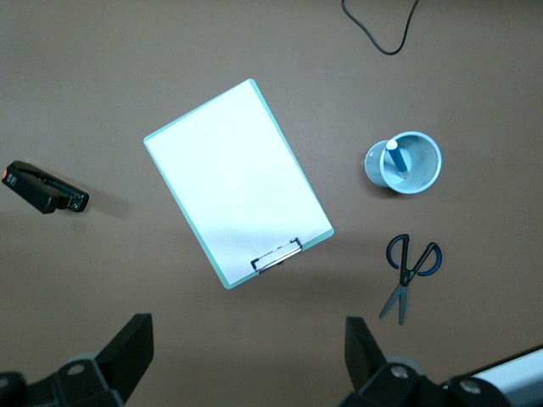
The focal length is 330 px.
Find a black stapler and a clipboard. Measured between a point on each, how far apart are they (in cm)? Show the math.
Black stapler: at (44, 191), depth ≈ 51.0 cm
Clipboard: at (229, 167), depth ≈ 58.0 cm
Difference across the image ≈ 28.5 cm
Depth difference = 58.0 − 51.0 = 7.0 cm
Distance = √(difference across the image² + depth difference²) = √(28.5² + 7.0²) = 29.3 cm
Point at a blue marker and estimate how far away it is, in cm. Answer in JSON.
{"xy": [393, 148], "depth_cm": 45.6}
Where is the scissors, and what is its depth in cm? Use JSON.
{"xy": [405, 275], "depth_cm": 58.1}
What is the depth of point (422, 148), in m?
0.506
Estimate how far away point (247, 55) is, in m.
0.567
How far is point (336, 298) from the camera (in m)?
0.592
